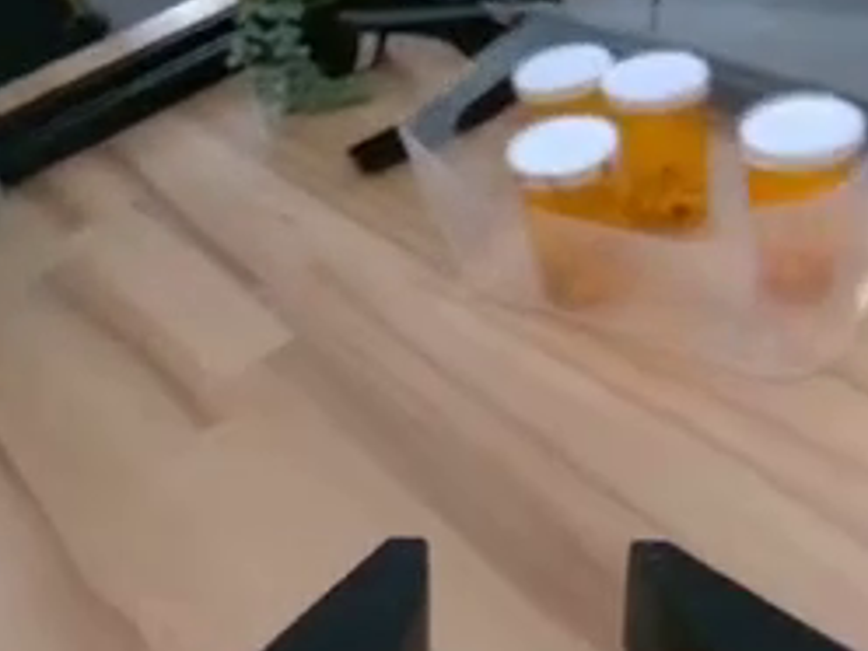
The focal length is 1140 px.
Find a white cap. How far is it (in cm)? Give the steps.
Position in the image: (561, 152)
Edge pixels: (509, 152), (617, 152)
Span in the image = 617 - 509 = 108 px
Physical span ≈ 4.5 cm
Distance from the camera = focal length × physical span / span in the image = 1140 × 4.5 / 108 = 47.5 cm
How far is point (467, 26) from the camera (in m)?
0.66
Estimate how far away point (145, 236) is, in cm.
65.0
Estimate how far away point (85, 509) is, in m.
0.47
